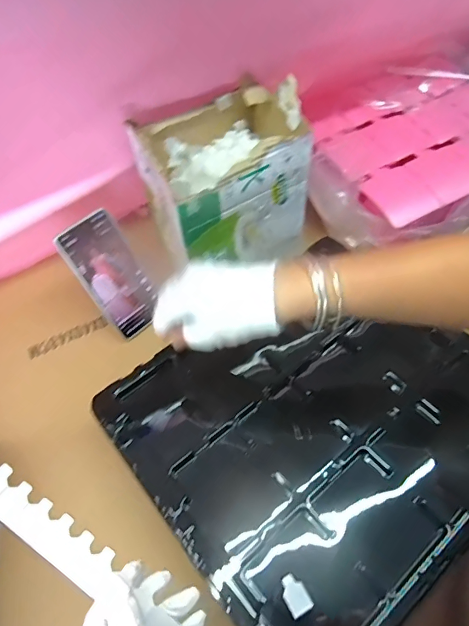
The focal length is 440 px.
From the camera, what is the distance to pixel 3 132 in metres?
0.53

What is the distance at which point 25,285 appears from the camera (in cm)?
68.1

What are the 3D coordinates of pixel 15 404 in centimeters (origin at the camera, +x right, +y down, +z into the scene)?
(-28.3, 11.8, 56.3)

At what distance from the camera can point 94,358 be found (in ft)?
1.97

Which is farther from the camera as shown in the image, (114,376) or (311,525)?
(114,376)

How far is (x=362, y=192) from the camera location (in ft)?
2.08

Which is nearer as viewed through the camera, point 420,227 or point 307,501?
point 307,501

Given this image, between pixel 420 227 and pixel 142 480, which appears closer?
pixel 142 480

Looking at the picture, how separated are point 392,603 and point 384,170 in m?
0.55

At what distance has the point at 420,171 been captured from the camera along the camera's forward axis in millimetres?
646

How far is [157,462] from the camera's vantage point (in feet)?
1.48

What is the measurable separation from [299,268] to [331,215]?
0.33 m

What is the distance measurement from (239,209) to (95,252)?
197 mm

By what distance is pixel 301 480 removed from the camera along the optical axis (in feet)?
1.92

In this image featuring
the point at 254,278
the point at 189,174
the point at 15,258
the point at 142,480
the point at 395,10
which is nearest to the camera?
the point at 254,278

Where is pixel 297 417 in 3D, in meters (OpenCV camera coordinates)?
(0.087, 0.144, 0.602)

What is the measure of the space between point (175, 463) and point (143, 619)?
0.14 m

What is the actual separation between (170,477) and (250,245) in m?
0.31

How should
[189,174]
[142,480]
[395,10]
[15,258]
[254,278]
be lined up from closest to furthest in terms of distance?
[254,278] < [142,480] < [189,174] < [15,258] < [395,10]

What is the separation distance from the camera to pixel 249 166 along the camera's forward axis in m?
0.48

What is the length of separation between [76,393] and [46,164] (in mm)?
304

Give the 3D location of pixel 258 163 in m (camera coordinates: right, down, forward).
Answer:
(0.027, -0.168, 0.490)

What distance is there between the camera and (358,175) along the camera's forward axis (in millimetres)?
651
